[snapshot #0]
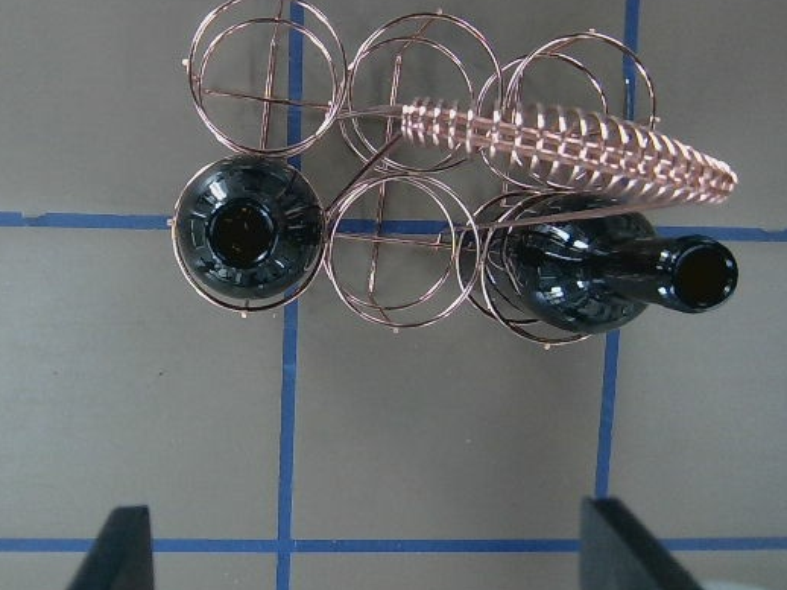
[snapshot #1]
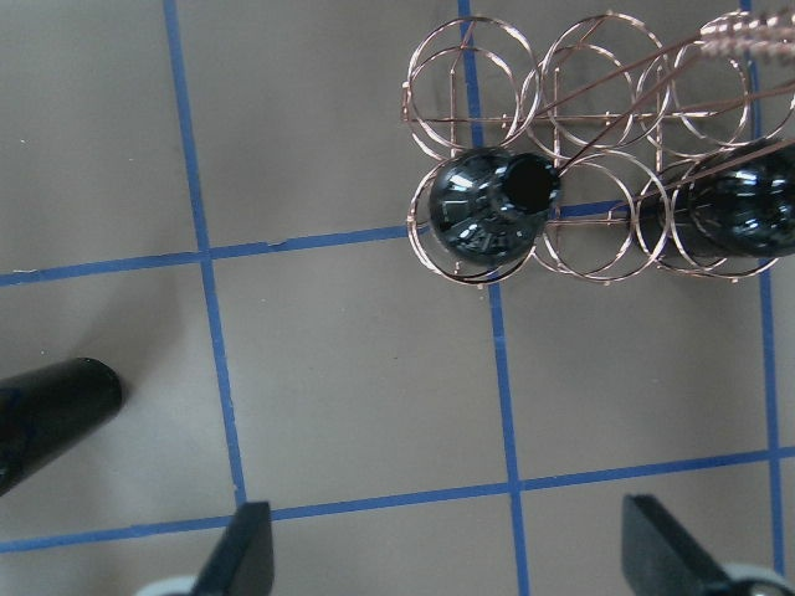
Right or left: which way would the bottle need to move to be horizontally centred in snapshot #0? right
